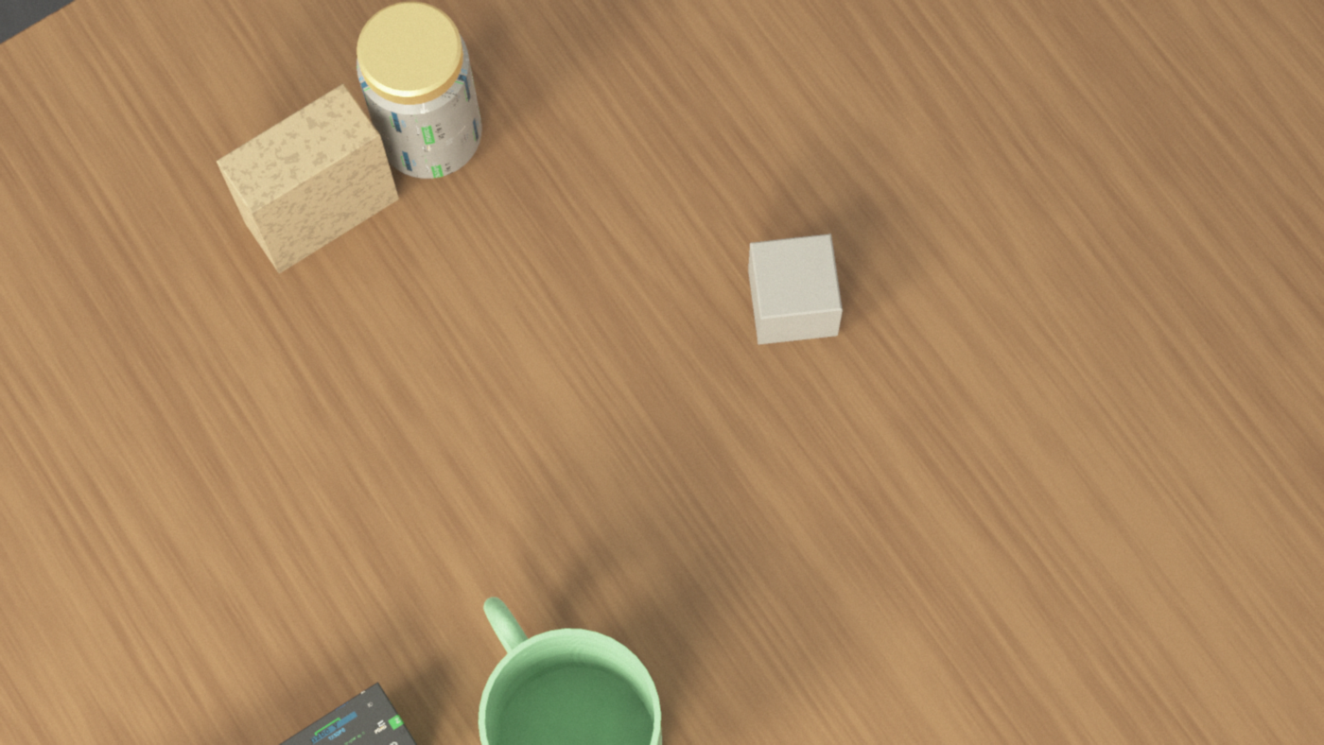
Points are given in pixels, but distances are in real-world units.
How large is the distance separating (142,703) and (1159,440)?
1.863ft

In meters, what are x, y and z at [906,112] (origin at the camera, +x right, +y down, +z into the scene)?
(0.140, -0.149, 1.389)

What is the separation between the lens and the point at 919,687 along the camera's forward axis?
128.6 cm

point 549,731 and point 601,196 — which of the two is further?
point 601,196

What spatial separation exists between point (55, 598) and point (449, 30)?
0.372m

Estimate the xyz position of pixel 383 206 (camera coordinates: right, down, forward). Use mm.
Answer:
(-158, -94, 1370)

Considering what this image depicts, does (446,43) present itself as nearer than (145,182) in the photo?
Yes

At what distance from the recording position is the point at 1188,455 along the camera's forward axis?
1324 millimetres

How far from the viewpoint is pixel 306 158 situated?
128.3 cm

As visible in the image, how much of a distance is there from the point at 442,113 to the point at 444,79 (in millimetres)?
29

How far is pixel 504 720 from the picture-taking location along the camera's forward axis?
1278 millimetres

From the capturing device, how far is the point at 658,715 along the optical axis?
1.194 m

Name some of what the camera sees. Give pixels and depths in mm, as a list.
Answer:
- block (794,288): 1309 mm
- box (310,178): 1282 mm

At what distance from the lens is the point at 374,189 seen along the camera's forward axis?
1342 millimetres

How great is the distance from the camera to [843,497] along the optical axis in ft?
4.325

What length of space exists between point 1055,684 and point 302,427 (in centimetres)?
43.2

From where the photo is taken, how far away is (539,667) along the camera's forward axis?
1.264 metres
